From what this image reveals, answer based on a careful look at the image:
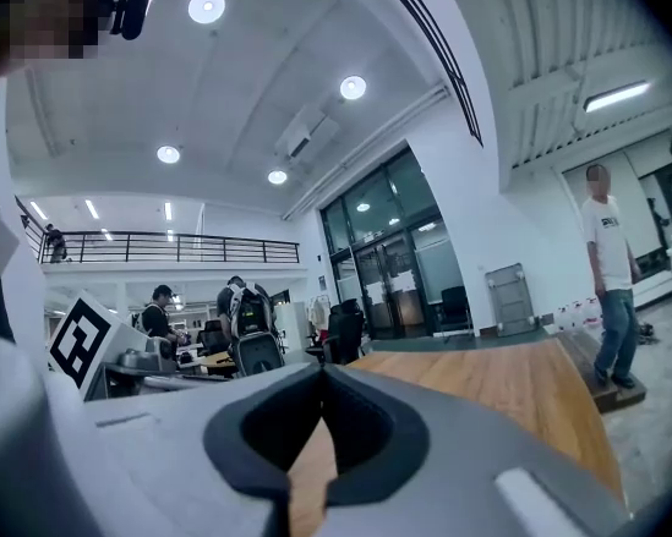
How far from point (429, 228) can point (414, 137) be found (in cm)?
222.5

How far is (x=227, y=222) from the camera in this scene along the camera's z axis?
536.4 centimetres

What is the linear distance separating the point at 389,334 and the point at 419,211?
3.167 metres

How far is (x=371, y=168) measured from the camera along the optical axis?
4.862 meters

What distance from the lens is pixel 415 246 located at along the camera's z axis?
167.06 inches

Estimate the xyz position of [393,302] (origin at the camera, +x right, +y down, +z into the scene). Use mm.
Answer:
(1469, 865, 4586)

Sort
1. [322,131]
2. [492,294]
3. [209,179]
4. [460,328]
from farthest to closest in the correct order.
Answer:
[209,179] → [322,131] → [460,328] → [492,294]

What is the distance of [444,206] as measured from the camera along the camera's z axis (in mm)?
3413

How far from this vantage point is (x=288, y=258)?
6.505 m

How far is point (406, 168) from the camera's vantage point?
4342 mm

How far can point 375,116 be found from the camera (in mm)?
4199

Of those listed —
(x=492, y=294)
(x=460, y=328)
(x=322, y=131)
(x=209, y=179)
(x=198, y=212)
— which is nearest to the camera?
(x=492, y=294)

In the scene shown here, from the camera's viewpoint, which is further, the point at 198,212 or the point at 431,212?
the point at 198,212

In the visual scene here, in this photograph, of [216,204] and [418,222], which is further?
[216,204]

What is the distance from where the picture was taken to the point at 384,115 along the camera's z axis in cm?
400.5

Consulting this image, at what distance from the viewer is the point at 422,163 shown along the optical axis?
369.6cm

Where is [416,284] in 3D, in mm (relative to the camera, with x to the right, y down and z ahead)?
(1887, 363, 4156)

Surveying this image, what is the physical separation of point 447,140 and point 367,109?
2.286 m

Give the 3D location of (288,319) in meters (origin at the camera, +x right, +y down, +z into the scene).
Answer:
(-1.766, 1.918, 6.580)

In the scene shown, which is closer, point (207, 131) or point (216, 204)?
point (207, 131)

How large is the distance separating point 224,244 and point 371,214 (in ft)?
14.456

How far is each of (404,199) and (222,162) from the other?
5.576m

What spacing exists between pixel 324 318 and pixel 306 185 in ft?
15.417
